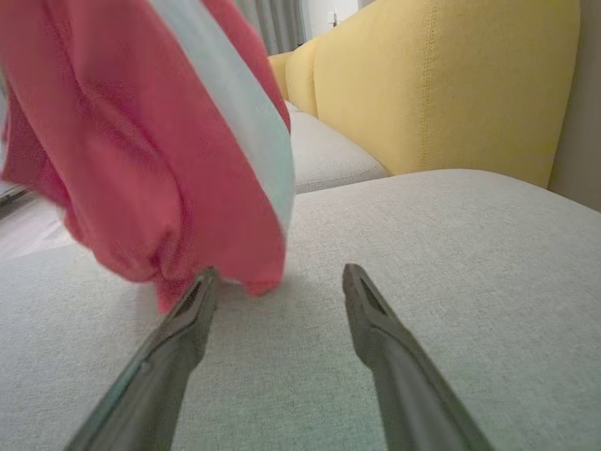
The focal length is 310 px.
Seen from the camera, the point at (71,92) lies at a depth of 14.5 cm.
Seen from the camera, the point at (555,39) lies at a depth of 56.0 cm.
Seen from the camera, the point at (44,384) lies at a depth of 20.5 cm.
